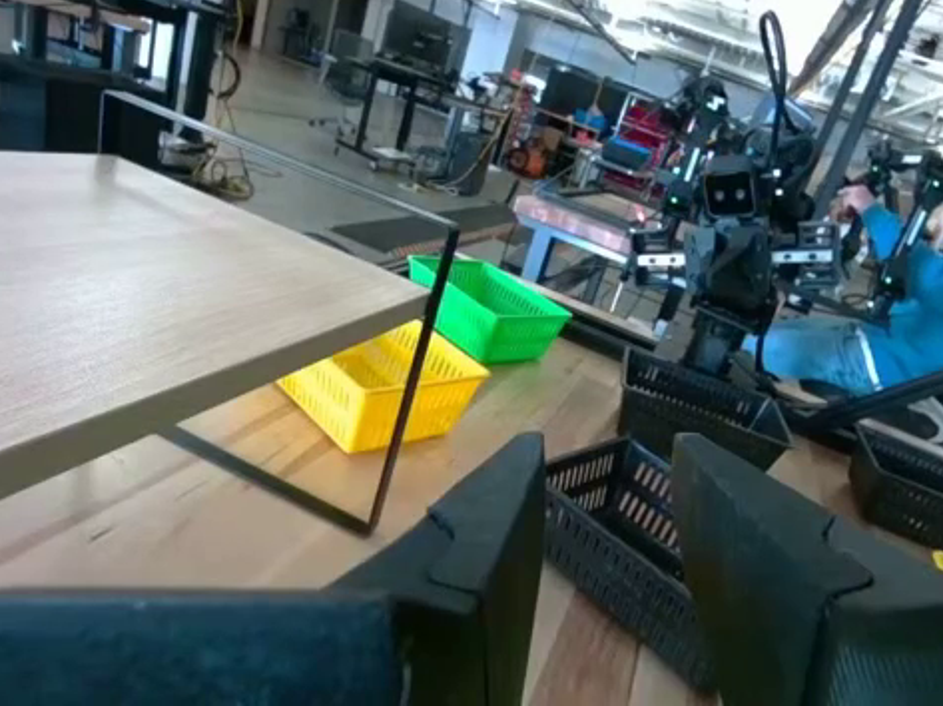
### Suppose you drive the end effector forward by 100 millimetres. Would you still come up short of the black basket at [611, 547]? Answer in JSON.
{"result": true}

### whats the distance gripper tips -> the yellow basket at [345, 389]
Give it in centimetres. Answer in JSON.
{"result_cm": 33.3}

